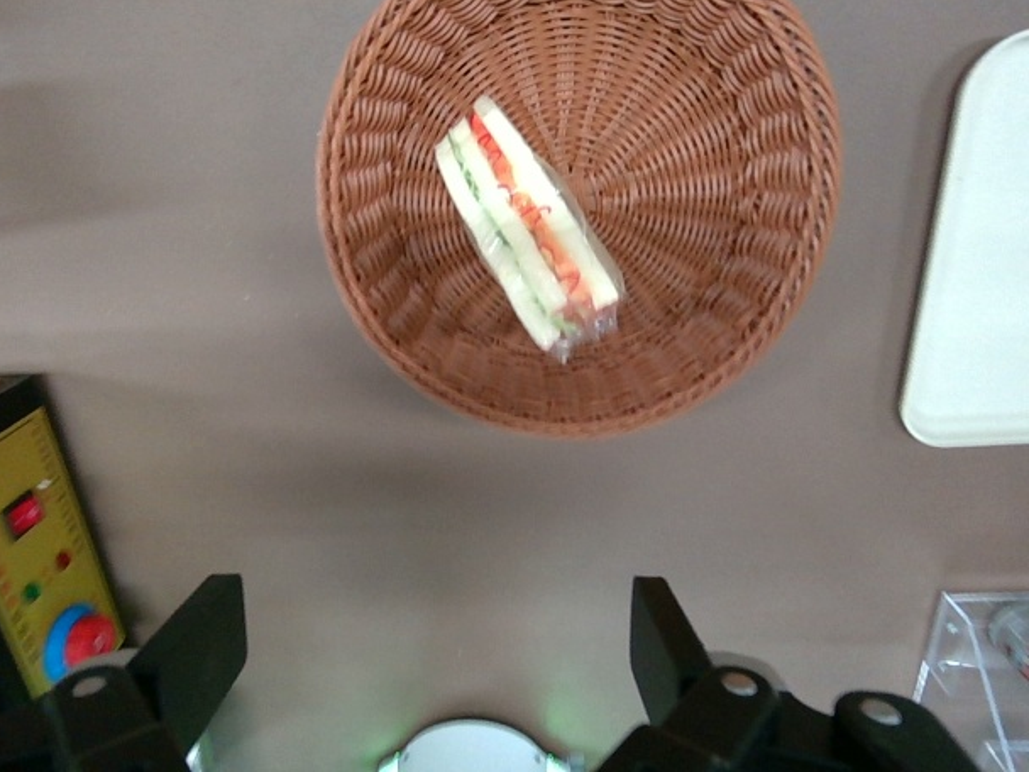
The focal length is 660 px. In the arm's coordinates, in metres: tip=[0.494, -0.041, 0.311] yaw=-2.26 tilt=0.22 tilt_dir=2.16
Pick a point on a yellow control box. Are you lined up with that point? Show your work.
Yellow control box: pixel (22, 544)
Spot straight below the gripper: (498, 289)
Error right in the image: about -0.335 m
Error up in the image: about -0.172 m
Image right, in the arm's axes = (cos(yaw), sin(yaw)) = (cos(-2.26), sin(-2.26)) = (-0.636, -0.772)
Image up, in the arm's axes = (-sin(yaw), cos(yaw)) = (0.772, -0.636)
Move = error right * image right + error up * image up = -0.335 * (-0.636, -0.772) + (-0.172) * (0.772, -0.636) = (0.080, 0.368) m
Goal = tip + move = (0.494, -0.041) + (0.080, 0.368) = (0.574, 0.327) m
Length of the move = sqrt(0.080^2 + 0.368^2) = 0.377 m
Lined up (within 0.02 m)? 0.377 >= 0.02, so no
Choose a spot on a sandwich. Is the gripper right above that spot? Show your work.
Sandwich: pixel (527, 232)
Spot straight below the gripper: (498, 289)
Error right in the image: about 0.018 m
Error up in the image: about 0.051 m
Image right, in the arm's axes = (cos(yaw), sin(yaw)) = (cos(-2.26), sin(-2.26)) = (-0.636, -0.772)
Image up, in the arm's axes = (-sin(yaw), cos(yaw)) = (0.772, -0.636)
Move = error right * image right + error up * image up = 0.018 * (-0.636, -0.772) + 0.051 * (0.772, -0.636) = (0.028, -0.046) m
Goal = tip + move = (0.494, -0.041) + (0.028, -0.046) = (0.522, -0.087) m
Length of the move = sqrt(0.028^2 + (-0.046)^2) = 0.054 m
Lined up (within 0.02 m)? 0.054 >= 0.02, so no
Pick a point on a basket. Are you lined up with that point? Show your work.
Basket: pixel (708, 146)
Spot straight below the gripper: (498, 289)
Error right in the image: about 0.126 m
Error up in the image: about 0.089 m
Image right, in the arm's axes = (cos(yaw), sin(yaw)) = (cos(-2.26), sin(-2.26)) = (-0.636, -0.772)
Image up, in the arm's axes = (-sin(yaw), cos(yaw)) = (0.772, -0.636)
Move = error right * image right + error up * image up = 0.126 * (-0.636, -0.772) + 0.089 * (0.772, -0.636) = (-0.011, -0.154) m
Goal = tip + move = (0.494, -0.041) + (-0.011, -0.154) = (0.483, -0.195) m
Length of the move = sqrt((-0.011)^2 + (-0.154)^2) = 0.154 m
Lined up (within 0.02 m)? 0.154 >= 0.02, so no
